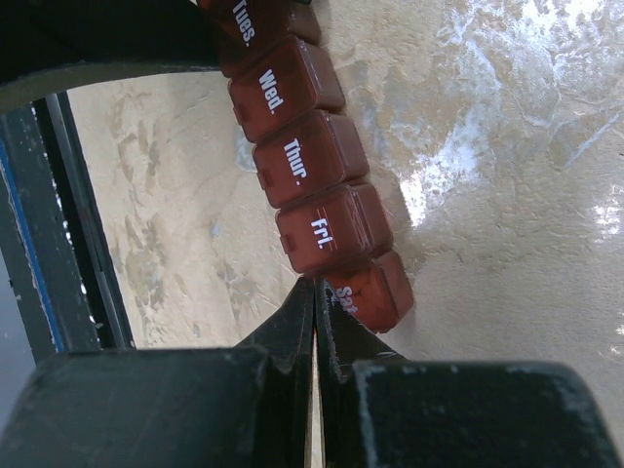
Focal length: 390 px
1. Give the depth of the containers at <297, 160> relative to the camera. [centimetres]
14.6
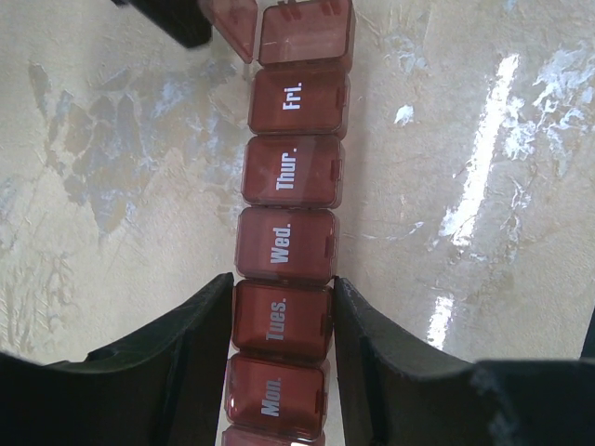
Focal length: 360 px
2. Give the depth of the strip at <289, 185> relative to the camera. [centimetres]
13.8
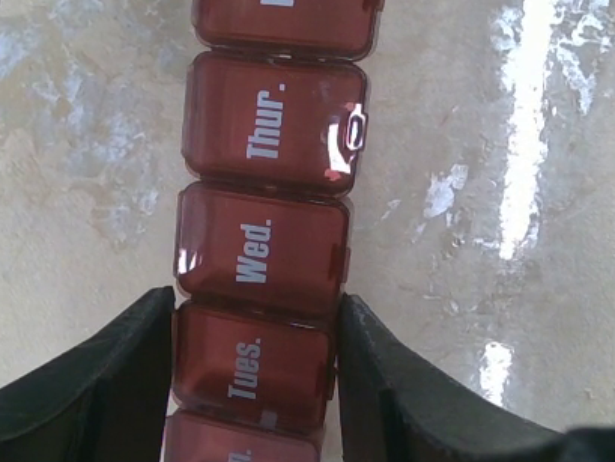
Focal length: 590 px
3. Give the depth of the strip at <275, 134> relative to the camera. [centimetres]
12.4
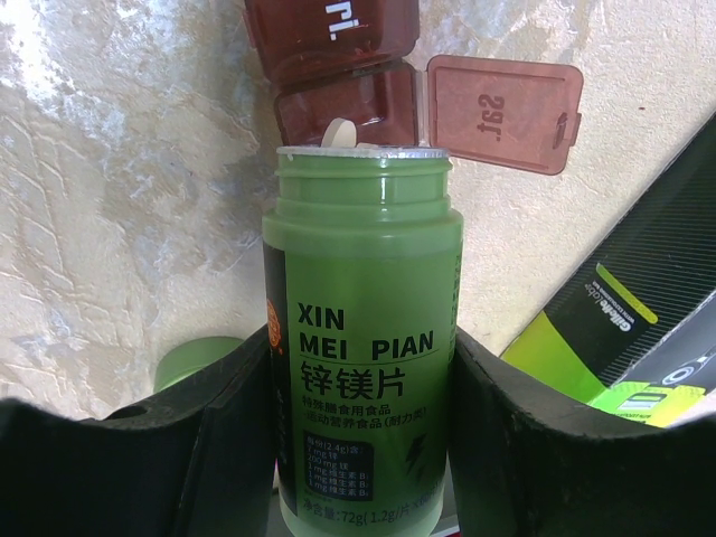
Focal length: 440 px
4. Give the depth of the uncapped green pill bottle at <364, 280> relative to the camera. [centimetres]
8.7
